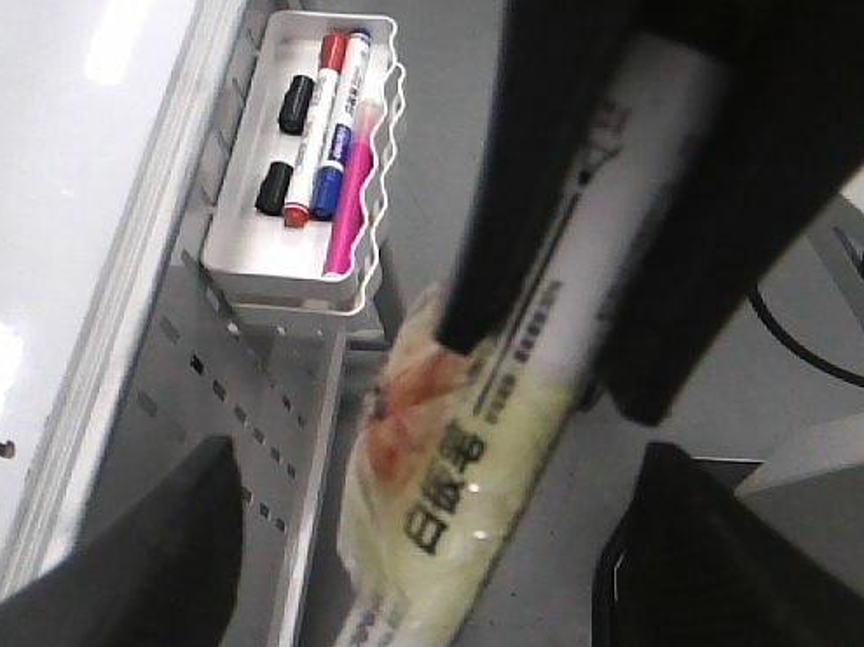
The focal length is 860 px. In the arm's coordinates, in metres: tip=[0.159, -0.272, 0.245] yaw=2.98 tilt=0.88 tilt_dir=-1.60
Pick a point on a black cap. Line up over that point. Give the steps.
Black cap: pixel (274, 185)
Where the gripper would land: (438, 510)
Error right in the picture ≈ -0.137 m
Error up in the picture ≈ 0.259 m
Picture right, in the arm's axes = (cos(yaw), sin(yaw)) = (cos(2.98), sin(2.98)) = (-0.987, 0.161)
Picture up, in the arm's axes = (-sin(yaw), cos(yaw)) = (-0.161, -0.987)
Move = error right · picture right + error up · picture up = -0.137 · (-0.987, 0.161) + 0.259 · (-0.161, -0.987) = (0.094, -0.278) m
Target = tip + move = (0.159, -0.272) + (0.094, -0.278) = (0.253, -0.550) m
Length of the move = √(0.094² + (-0.278)²) = 0.293 m
Lined up already (within 0.02 m)? 0.293 ≥ 0.02, so no
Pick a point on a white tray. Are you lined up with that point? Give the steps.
White tray: pixel (267, 264)
Where the gripper would land: (438, 510)
Error right in the picture ≈ -0.136 m
Error up in the picture ≈ 0.207 m
Picture right, in the arm's axes = (cos(yaw), sin(yaw)) = (cos(2.98), sin(2.98)) = (-0.987, 0.161)
Picture up, in the arm's axes = (-sin(yaw), cos(yaw)) = (-0.161, -0.987)
Move = error right · picture right + error up · picture up = -0.136 · (-0.987, 0.161) + 0.207 · (-0.161, -0.987) = (0.101, -0.226) m
Target = tip + move = (0.159, -0.272) + (0.101, -0.226) = (0.260, -0.498) m
Length of the move = √(0.101² + (-0.226)²) = 0.248 m
Lined up (within 0.02 m)? 0.248 ≥ 0.02, so no
